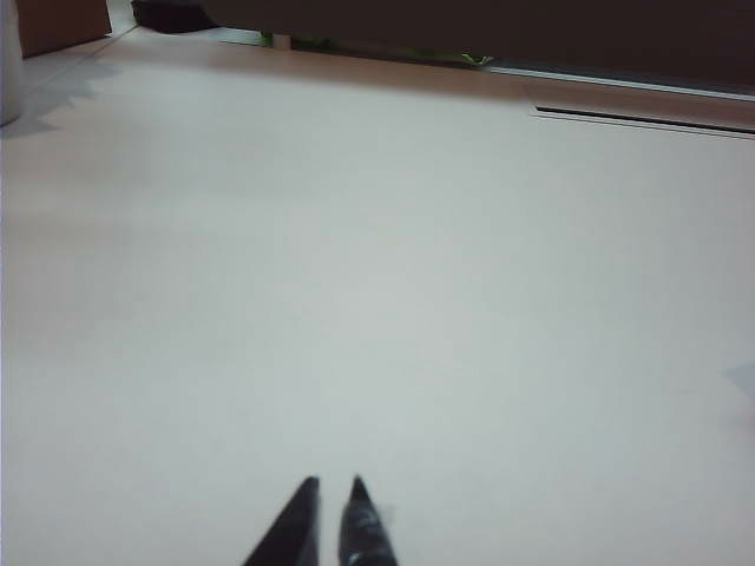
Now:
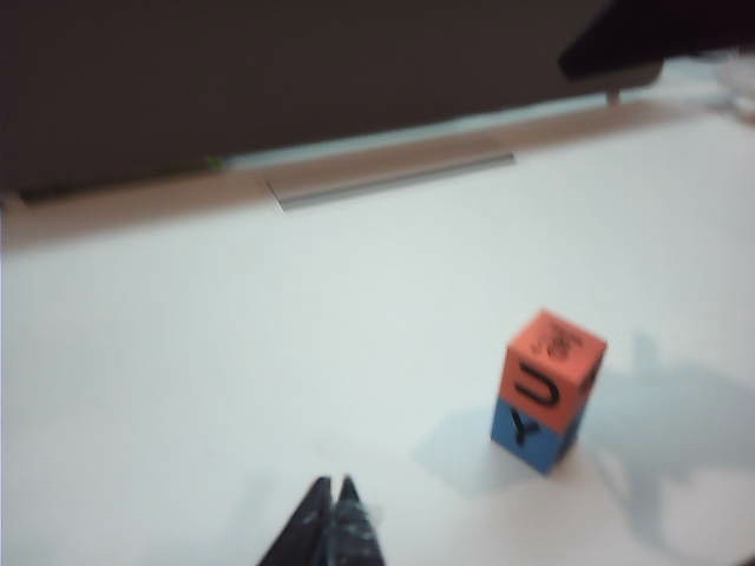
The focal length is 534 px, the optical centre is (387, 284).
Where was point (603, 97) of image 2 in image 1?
out of view
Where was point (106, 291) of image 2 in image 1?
[346, 126]
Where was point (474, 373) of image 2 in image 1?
out of view
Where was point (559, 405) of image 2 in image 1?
out of view
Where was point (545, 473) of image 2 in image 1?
out of view
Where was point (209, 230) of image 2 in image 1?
[455, 109]
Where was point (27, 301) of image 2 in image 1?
[274, 112]
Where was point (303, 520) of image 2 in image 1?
on the gripper
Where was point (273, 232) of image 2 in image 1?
[522, 128]
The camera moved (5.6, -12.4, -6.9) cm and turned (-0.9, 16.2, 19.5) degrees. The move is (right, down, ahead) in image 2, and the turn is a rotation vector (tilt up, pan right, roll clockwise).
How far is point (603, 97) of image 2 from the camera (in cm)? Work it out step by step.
Same point in image 1: out of view, so can't triangulate
Depth ≈ 104.2 cm
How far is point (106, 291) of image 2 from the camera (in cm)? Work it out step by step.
Same point in image 1: (346, 126)
Lens distortion: small
Without the rotation = (346, 126) rotated by (0.9, -16.2, -19.5) degrees = (131, 156)
Parallax in y = 156 - 291 = -135 px
Pixels from centre = 156 - 284 = -128 px
Depth = (focal length * move down - pixels from centre * move ahead) / parallax = (534 * (-12.4) - (-128) * (-6.9)) / (-135) = (-6621.6 - 883.2) / (-135) = -7504.8 / (-135) = 55.6 cm
